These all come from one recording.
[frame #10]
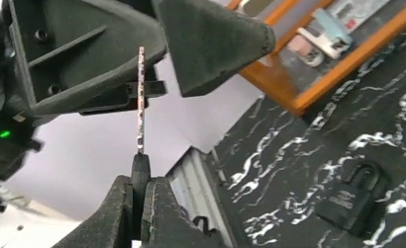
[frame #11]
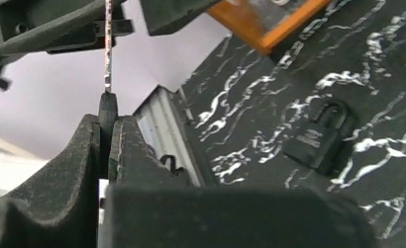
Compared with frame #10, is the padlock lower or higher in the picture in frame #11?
Higher
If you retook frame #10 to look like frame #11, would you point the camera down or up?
Down
